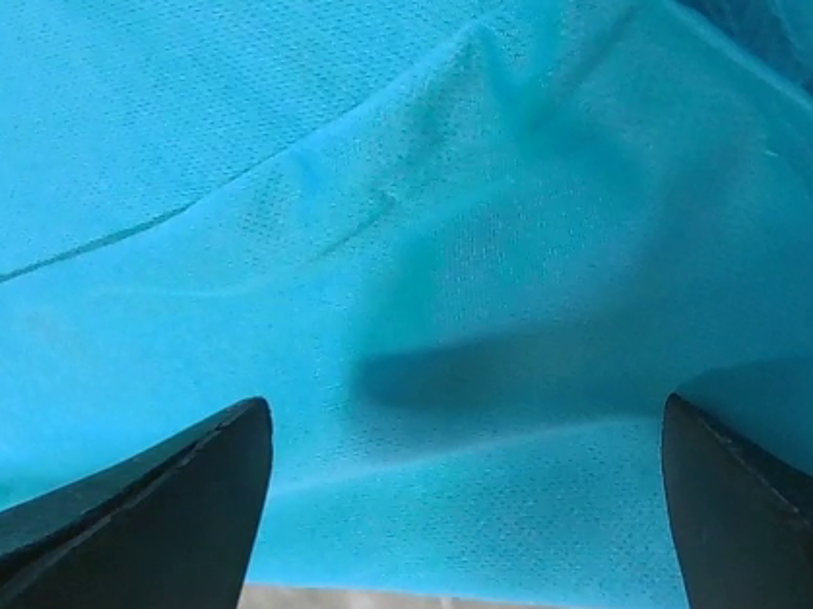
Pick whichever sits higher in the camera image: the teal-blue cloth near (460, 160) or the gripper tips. the teal-blue cloth near (460, 160)
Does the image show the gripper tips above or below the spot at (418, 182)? below
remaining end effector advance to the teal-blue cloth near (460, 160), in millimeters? 31mm
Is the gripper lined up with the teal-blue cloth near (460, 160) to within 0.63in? no
